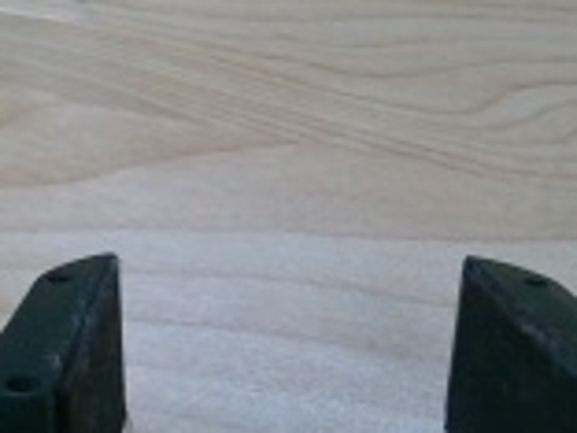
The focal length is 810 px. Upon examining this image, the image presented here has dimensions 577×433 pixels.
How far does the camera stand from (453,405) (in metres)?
0.121

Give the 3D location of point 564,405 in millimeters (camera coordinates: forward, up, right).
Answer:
(76, -18, 26)

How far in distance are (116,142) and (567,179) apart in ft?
0.298

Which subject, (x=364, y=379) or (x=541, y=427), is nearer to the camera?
(x=541, y=427)

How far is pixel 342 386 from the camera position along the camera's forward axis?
134 mm

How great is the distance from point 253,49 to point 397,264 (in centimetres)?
6.6

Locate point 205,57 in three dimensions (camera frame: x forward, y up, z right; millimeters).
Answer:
(186, 36, -19)

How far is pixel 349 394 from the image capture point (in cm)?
13.3

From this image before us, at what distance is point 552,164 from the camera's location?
0.160 metres

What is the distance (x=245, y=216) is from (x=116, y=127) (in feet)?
0.129

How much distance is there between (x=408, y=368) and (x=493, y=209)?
0.038 meters

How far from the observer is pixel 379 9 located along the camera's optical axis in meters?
0.191

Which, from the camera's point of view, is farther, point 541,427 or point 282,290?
point 282,290

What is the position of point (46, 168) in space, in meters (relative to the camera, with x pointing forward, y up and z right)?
(0.169, 0.010, -0.052)

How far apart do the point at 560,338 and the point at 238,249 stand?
8.1 centimetres

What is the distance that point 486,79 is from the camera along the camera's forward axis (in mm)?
175

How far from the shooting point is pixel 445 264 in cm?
14.7

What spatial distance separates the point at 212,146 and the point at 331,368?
57 millimetres

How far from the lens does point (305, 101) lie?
17.5cm

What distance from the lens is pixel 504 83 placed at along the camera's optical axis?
174 mm
